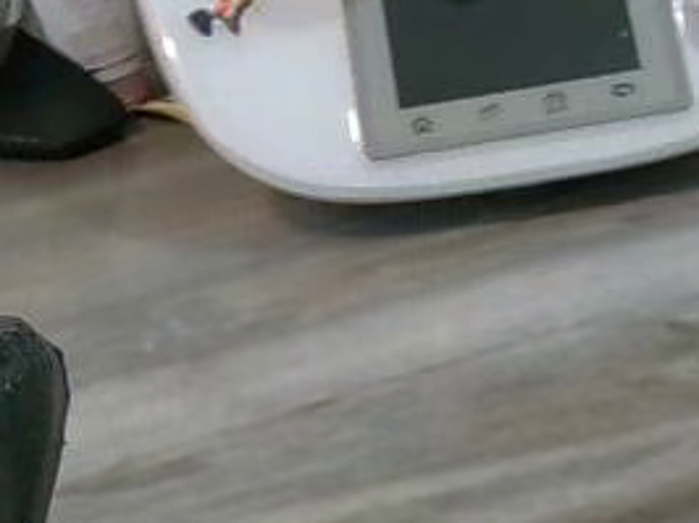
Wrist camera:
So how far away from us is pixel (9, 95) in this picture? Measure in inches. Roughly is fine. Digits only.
23
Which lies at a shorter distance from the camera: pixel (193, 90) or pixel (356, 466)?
pixel (356, 466)
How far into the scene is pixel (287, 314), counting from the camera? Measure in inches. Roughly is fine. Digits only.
14
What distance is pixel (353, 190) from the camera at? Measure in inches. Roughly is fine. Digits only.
16
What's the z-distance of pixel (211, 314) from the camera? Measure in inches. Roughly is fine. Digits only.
15
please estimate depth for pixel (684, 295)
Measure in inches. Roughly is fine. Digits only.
13
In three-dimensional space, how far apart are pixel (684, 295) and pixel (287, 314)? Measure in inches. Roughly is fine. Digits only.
5
